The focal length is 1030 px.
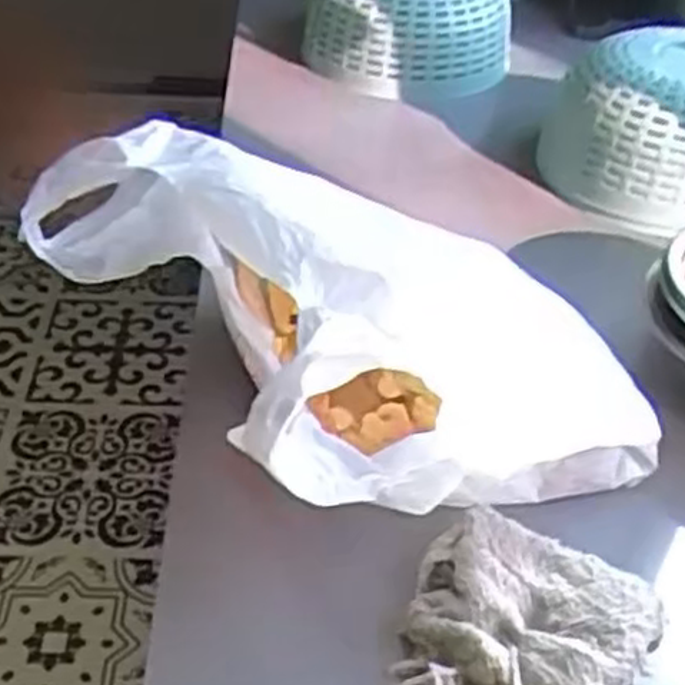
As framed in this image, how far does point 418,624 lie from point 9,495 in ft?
4.284

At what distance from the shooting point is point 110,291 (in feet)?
7.062

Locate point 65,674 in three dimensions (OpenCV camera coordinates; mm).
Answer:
(-404, 483, 1480)

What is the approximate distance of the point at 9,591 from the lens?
1.591 meters

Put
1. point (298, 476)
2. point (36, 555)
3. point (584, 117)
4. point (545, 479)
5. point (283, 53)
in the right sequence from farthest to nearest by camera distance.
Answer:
1. point (36, 555)
2. point (283, 53)
3. point (584, 117)
4. point (545, 479)
5. point (298, 476)

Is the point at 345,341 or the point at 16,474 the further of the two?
the point at 16,474

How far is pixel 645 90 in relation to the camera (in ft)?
3.009

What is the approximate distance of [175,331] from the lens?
2092mm

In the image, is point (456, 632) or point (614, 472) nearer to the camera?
point (456, 632)

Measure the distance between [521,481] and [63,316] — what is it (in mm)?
1653

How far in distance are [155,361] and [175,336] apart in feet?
0.306

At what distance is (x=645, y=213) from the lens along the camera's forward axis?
0.940m

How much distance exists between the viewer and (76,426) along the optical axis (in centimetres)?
187.3

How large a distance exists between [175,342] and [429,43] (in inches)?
43.46

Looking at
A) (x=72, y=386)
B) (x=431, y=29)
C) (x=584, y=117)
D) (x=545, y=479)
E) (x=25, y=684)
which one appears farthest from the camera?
(x=72, y=386)

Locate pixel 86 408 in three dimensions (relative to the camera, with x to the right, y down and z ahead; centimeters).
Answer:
(-47.6, 12.2, 190.4)

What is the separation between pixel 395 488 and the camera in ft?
1.595

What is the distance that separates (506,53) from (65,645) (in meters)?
1.040

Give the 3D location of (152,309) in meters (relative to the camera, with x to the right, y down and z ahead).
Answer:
(-0.393, -0.068, 2.124)

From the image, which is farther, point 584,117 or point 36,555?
point 36,555

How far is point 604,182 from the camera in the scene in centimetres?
94.1

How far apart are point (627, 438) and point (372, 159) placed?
0.608 m

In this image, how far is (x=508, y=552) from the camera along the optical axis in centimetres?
61.4
